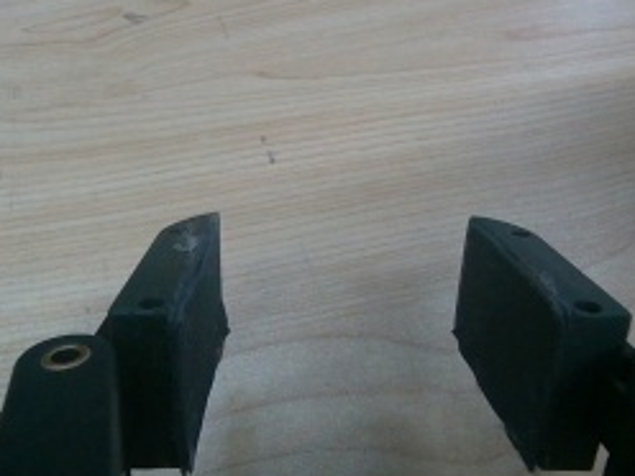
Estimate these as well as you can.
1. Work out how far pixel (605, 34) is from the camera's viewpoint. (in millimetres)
206 millimetres, roughly.
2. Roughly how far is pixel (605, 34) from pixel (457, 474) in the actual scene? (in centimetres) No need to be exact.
They're about 17 centimetres apart.
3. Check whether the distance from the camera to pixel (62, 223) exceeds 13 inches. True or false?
false
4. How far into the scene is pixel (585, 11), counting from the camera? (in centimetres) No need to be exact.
Its depth is about 21 centimetres.
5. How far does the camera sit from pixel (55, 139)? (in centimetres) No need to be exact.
17 centimetres, roughly.
